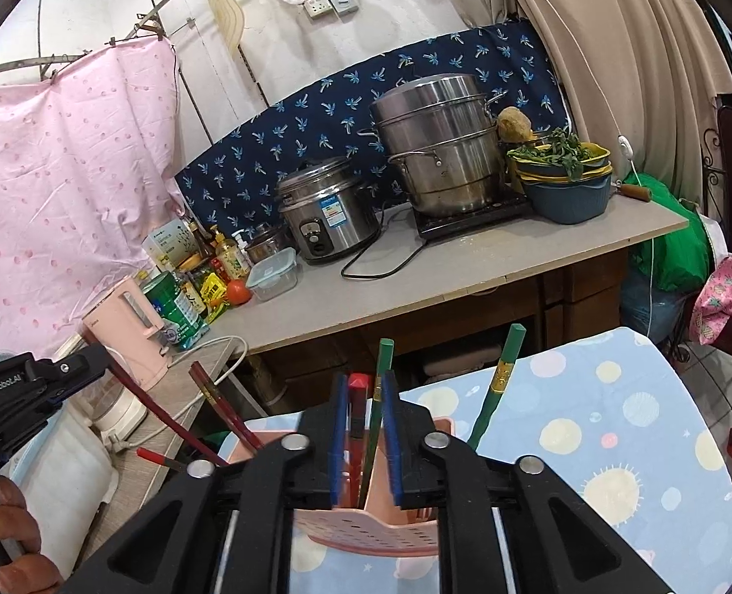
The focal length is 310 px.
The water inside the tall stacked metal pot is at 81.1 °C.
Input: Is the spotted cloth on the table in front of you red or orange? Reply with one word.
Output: Blue
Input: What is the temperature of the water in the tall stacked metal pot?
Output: 81.1 °C
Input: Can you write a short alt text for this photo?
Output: A gripper reaches towards a pink basket of utensils on a polka-dot tablecloth, with a kitchen counter of cookware behind it.
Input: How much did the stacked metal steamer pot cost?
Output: I can't tell what the steamer pot cost from a photo.
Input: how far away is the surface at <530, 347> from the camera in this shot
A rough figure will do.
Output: 79 centimeters
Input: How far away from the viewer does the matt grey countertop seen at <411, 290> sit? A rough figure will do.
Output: 57 centimeters
